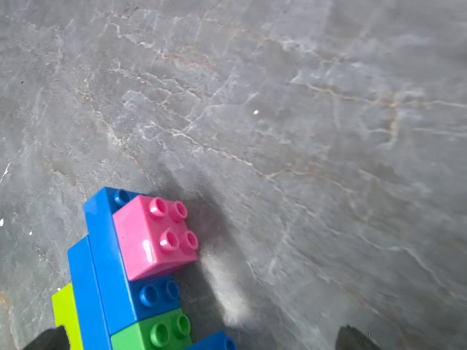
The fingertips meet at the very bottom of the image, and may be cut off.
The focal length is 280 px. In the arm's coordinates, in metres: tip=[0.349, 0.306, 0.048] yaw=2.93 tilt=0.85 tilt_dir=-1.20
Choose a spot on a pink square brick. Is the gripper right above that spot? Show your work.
Pink square brick: at (158, 244)
Where the gripper would land: (249, 320)
Offset right in the picture ≈ -0.030 m
Offset up in the picture ≈ 0.030 m
Picture right, in the arm's axes = (cos(yaw), sin(yaw)) = (cos(2.93), sin(2.93)) = (-0.978, 0.210)
Picture up, in the arm's axes = (-sin(yaw), cos(yaw)) = (-0.210, -0.978)
Move = offset right * picture right + offset up * picture up = -0.030 * (-0.978, 0.210) + 0.030 * (-0.210, -0.978) = (0.023, -0.036) m
Target = tip + move = (0.349, 0.306) + (0.023, -0.036) = (0.372, 0.270) m
Distance to move = sqrt(0.023^2 + (-0.036)^2) = 0.043 m
Lined up (within 0.02 m)? 0.043 >= 0.02, so no
